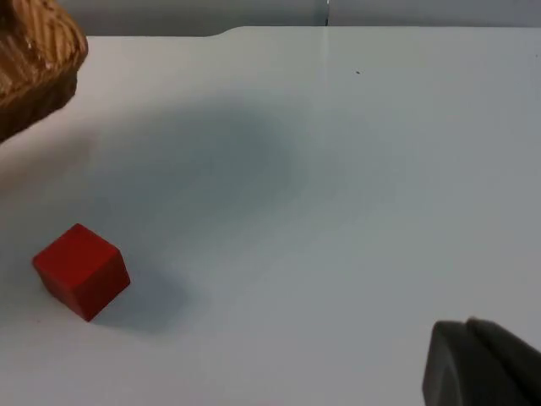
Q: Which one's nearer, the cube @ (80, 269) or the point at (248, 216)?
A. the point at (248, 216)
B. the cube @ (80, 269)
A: B
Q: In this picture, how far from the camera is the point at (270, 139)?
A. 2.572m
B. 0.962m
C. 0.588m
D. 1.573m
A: C
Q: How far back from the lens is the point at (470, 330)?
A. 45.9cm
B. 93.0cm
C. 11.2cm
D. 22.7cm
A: C
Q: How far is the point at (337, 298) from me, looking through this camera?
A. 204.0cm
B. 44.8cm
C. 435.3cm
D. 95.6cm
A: B
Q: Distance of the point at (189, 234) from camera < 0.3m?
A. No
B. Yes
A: A
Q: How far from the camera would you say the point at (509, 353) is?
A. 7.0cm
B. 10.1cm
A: B
